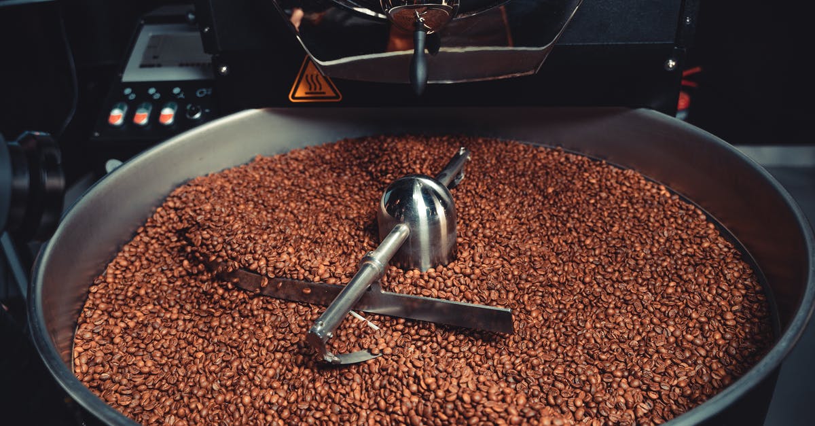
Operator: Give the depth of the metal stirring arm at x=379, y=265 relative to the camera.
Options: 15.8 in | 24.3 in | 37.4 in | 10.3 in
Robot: 24.3 in
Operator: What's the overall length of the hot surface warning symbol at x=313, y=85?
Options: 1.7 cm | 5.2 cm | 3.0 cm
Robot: 5.2 cm
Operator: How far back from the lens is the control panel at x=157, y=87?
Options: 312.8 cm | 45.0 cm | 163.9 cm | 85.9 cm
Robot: 85.9 cm
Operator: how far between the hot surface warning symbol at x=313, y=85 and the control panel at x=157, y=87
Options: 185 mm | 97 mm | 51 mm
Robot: 185 mm
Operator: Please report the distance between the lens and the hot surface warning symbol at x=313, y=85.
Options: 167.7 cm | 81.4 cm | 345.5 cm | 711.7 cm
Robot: 81.4 cm
